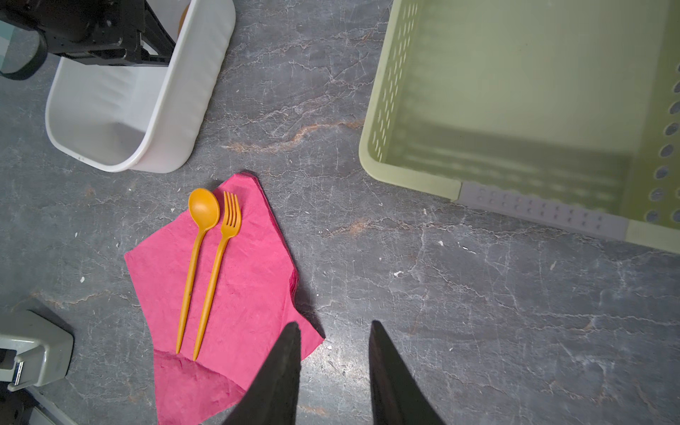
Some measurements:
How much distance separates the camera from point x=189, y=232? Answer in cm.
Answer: It's 28.0 centimeters away.
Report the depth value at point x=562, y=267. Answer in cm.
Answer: The camera is 19.3 centimeters from point x=562, y=267.
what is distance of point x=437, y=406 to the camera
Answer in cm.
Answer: I'd say 20.5 centimeters.
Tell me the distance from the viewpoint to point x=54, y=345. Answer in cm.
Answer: Roughly 29.7 centimeters.
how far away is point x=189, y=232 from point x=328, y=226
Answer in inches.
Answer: Around 6.7 inches, point to point.
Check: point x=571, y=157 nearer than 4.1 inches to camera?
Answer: Nope
